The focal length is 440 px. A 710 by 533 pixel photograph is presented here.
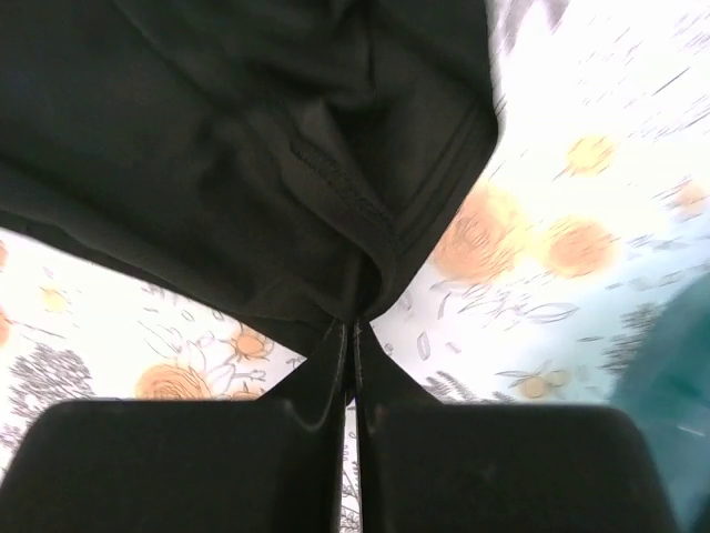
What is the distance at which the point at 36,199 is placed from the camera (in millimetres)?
199

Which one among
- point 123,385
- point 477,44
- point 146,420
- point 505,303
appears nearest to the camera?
point 146,420

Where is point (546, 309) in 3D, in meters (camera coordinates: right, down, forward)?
(0.086, 0.017, 0.195)

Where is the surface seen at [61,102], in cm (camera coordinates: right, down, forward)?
(-13.2, -7.6, 19.4)

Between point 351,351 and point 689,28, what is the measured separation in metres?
0.183

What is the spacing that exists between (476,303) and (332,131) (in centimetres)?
9.9

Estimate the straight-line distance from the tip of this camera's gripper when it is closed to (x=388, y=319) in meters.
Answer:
0.056

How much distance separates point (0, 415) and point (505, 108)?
0.298 meters

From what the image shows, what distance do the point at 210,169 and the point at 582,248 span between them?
0.551ft

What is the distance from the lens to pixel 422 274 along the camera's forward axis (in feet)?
0.647

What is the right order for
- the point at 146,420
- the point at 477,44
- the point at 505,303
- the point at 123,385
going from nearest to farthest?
the point at 146,420 < the point at 477,44 < the point at 505,303 < the point at 123,385

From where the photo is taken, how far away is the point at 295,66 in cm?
18.1

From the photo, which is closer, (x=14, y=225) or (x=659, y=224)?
(x=659, y=224)

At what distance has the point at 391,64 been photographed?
7.05 inches

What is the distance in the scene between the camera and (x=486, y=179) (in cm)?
18.6

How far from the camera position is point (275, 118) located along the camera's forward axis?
0.613 feet

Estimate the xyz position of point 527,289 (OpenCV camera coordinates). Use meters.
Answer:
(0.077, 0.008, 0.194)

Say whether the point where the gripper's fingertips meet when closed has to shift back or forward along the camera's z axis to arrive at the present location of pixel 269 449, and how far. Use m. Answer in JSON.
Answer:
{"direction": "back", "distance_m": 0.116}

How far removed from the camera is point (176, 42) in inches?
7.21

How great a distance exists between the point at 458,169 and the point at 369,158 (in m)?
0.038

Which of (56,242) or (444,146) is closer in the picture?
(444,146)

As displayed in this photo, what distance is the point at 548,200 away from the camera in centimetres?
18.6

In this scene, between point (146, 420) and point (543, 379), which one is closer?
point (146, 420)

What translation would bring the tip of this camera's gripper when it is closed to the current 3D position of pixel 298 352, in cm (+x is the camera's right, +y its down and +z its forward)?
(-2.5, 1.9, 5.8)

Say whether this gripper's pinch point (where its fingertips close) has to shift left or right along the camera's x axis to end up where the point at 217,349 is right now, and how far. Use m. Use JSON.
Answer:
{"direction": "left", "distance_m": 0.066}

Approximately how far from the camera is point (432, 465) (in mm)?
31

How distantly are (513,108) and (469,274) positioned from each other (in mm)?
72
